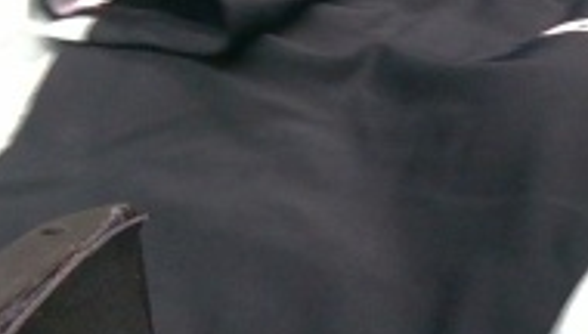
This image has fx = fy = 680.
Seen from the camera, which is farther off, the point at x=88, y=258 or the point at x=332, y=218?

The point at x=332, y=218

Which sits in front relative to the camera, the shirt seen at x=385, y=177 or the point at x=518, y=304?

The point at x=518, y=304

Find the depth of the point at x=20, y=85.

Approximately 31.1 cm

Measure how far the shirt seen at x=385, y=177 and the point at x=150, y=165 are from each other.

Approximately 7.6 cm

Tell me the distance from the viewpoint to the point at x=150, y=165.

Approximately 22.4 cm

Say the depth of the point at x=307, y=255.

Approximately 18.0 cm

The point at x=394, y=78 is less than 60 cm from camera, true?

Yes

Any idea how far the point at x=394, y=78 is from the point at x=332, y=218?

Approximately 6.0 cm

